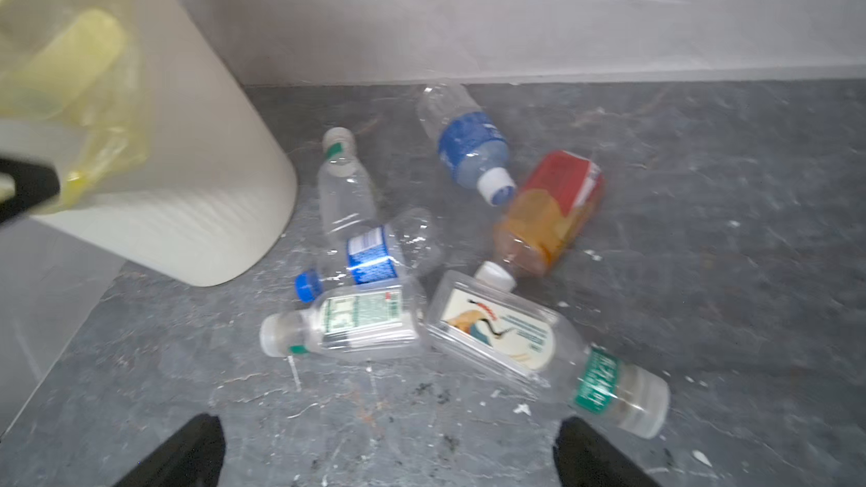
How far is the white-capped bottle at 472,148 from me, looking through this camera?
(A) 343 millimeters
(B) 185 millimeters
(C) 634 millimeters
(A) 343 millimeters
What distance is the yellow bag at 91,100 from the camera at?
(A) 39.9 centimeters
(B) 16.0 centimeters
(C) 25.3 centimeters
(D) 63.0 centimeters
(C) 25.3 centimeters
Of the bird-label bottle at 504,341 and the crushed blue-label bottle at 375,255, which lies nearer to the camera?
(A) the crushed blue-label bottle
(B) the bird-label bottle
(B) the bird-label bottle
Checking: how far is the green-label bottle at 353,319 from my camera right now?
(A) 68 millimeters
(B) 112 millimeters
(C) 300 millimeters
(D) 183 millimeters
(C) 300 millimeters
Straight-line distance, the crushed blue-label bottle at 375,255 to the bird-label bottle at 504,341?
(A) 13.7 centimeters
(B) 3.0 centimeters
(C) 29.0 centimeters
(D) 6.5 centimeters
(A) 13.7 centimeters
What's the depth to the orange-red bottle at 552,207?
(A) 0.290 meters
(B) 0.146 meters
(A) 0.290 meters
